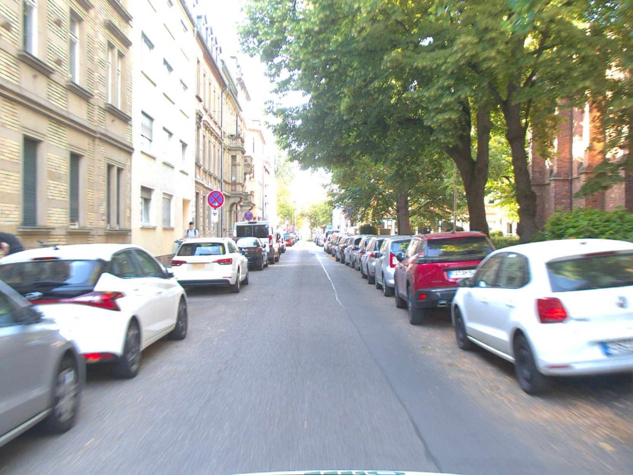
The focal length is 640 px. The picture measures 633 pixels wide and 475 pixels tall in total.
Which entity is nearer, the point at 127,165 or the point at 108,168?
the point at 108,168

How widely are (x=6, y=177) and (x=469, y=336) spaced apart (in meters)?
9.94

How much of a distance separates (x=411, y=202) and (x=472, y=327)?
4729 cm

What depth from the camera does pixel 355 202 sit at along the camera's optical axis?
54.7 m

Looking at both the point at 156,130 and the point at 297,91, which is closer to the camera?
the point at 297,91

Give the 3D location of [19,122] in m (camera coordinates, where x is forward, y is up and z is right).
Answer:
(13.80, 2.36, -6.38)

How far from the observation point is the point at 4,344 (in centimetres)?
434

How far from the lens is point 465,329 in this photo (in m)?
9.09

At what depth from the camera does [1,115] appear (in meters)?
13.0

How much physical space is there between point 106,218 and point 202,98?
63.2 ft

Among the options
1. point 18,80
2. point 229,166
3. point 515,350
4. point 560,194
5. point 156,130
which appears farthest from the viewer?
point 229,166

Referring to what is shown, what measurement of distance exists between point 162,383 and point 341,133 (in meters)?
21.7

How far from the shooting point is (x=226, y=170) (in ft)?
164

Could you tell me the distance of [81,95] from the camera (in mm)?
17478

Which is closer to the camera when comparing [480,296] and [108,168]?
[480,296]

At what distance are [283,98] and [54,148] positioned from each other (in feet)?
55.0

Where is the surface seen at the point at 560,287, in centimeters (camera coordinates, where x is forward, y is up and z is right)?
(619, -47, 237)

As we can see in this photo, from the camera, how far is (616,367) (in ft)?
19.5

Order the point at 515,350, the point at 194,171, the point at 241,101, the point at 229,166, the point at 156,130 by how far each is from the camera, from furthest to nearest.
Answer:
1. the point at 241,101
2. the point at 229,166
3. the point at 194,171
4. the point at 156,130
5. the point at 515,350

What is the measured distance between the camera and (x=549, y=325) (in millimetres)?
6220

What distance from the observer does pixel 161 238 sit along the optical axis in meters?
26.7

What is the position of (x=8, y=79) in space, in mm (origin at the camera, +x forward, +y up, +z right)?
(13364, 3137, -6420)

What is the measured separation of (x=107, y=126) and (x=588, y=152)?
13.7m
